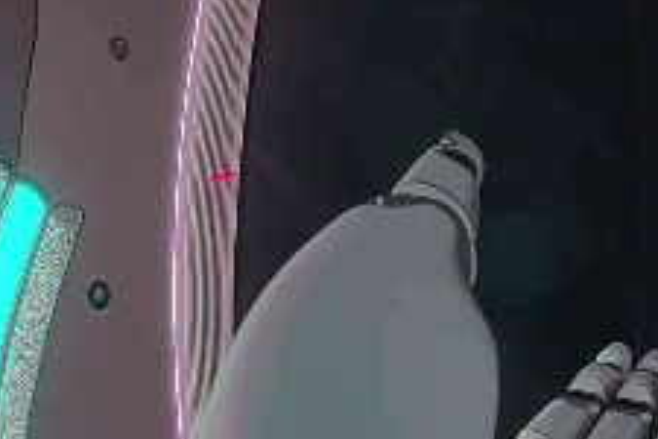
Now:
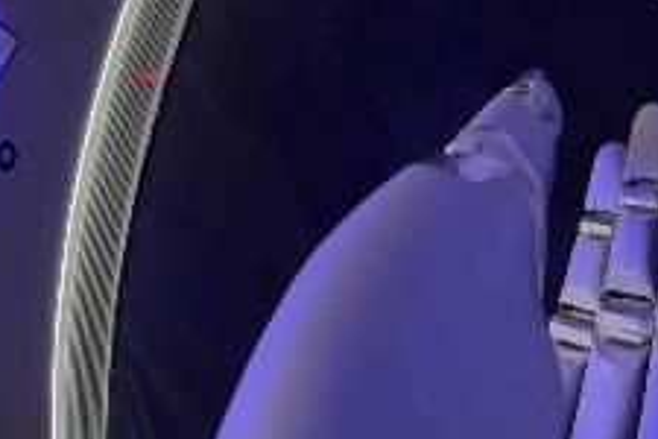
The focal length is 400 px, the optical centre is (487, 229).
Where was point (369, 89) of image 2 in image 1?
[451, 124]
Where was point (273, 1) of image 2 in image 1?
[328, 65]
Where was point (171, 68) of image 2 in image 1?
[241, 159]
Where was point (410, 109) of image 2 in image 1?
[500, 134]
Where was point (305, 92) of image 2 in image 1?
[384, 146]
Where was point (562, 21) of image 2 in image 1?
out of view
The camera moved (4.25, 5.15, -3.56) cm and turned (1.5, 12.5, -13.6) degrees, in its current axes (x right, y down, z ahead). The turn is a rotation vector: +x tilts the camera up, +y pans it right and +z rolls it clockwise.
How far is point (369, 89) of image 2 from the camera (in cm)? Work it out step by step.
In image 1: (451, 124)
Lens distortion: too large to triangulate
Estimated depth ≈ 72.4 cm
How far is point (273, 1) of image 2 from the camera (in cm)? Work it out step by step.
In image 1: (328, 65)
Lens distortion: too large to triangulate
Estimated depth ≈ 87.4 cm
